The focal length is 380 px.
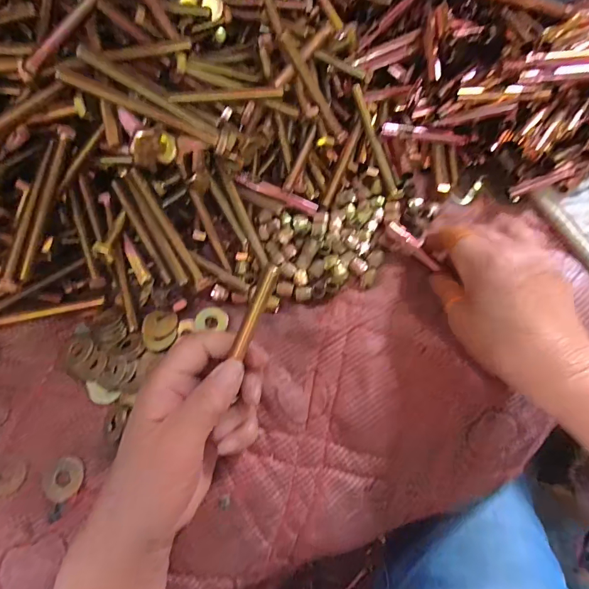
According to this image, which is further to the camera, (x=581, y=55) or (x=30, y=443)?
(x=581, y=55)

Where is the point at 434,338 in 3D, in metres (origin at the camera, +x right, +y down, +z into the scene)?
(0.105, 0.033, 0.291)

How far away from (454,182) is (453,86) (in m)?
0.081

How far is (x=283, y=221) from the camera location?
1.061 ft

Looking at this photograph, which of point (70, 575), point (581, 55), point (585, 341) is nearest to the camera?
point (70, 575)

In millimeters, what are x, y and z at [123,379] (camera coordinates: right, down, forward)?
(-120, 59, 265)

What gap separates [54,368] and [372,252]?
0.256 m

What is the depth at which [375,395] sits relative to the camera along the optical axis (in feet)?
0.887

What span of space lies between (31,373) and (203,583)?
184 mm

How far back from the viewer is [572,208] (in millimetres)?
326

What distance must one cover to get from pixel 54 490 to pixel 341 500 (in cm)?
18.7

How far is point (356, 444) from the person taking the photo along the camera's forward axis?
0.882 ft

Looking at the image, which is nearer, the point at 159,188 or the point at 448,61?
the point at 159,188

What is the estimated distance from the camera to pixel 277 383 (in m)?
0.271

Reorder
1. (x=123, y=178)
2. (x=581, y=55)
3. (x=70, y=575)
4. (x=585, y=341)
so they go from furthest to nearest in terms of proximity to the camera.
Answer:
1. (x=581, y=55)
2. (x=123, y=178)
3. (x=585, y=341)
4. (x=70, y=575)

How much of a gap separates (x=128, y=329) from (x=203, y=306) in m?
0.057

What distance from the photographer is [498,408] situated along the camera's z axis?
28.0cm

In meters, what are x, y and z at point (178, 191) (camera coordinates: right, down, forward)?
(-0.093, -0.082, 0.297)

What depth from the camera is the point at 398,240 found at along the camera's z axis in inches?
12.59

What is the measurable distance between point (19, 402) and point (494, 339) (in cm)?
31.5

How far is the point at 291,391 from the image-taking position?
27.1 centimetres

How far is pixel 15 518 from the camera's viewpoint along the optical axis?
0.231 metres

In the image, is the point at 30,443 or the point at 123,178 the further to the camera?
the point at 123,178
